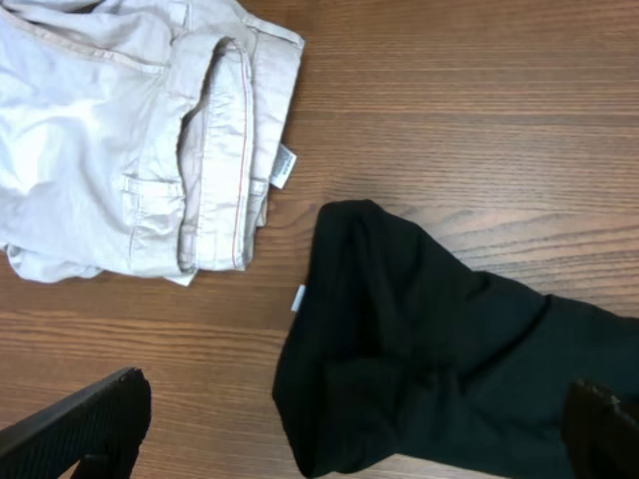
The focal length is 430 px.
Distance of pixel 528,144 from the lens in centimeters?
38.7 centimeters

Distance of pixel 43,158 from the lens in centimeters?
39.9 centimeters

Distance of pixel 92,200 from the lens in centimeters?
36.8 centimeters

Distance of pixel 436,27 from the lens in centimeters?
41.0 centimeters

